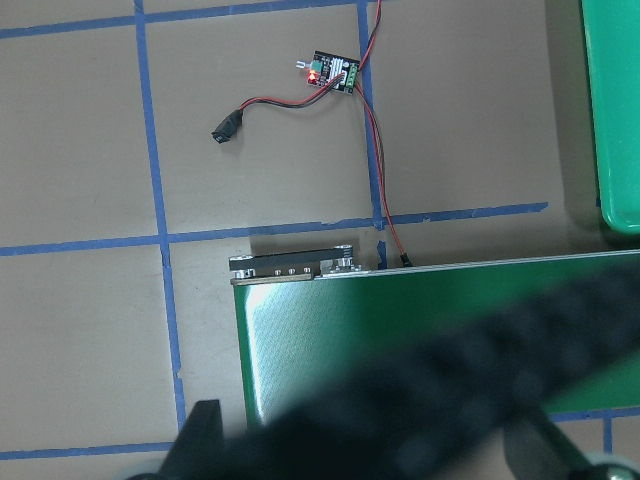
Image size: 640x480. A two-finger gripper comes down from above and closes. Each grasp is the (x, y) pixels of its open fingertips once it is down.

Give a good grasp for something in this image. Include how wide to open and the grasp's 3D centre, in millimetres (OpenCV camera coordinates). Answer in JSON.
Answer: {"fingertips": [[218, 116], [244, 139]], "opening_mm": 37, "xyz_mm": [-98, -123, 499]}

